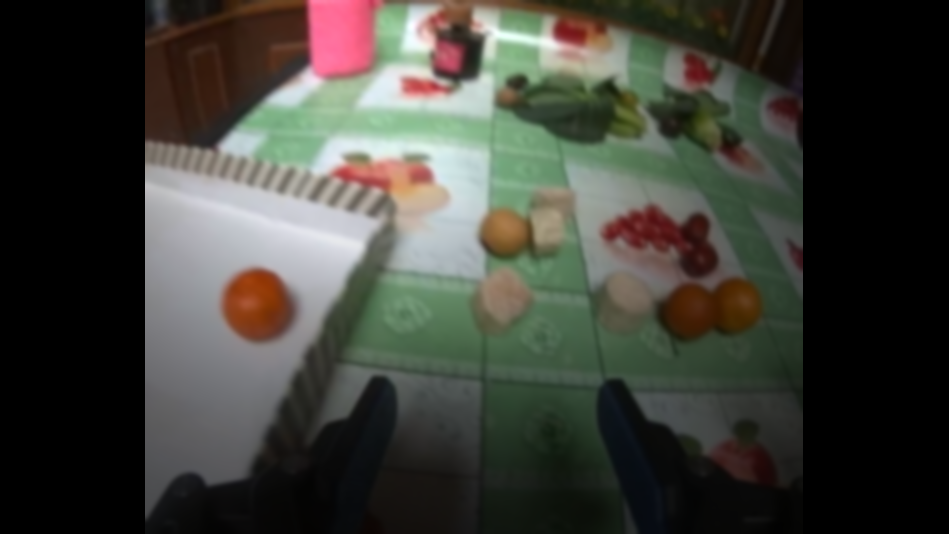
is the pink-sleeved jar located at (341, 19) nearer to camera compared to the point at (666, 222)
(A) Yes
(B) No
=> B
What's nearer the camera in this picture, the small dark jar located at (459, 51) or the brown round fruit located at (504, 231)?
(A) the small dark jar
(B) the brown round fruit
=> B
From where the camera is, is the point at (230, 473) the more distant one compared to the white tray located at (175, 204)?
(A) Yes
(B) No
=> B
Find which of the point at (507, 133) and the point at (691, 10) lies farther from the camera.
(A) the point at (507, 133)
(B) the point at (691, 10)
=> B
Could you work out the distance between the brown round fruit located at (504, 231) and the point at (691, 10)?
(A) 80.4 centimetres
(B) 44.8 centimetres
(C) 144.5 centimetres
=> C
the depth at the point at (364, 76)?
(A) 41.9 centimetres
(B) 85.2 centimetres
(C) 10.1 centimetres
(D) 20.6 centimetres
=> A
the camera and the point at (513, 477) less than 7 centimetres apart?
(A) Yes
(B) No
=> B
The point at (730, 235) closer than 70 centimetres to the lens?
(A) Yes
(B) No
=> A
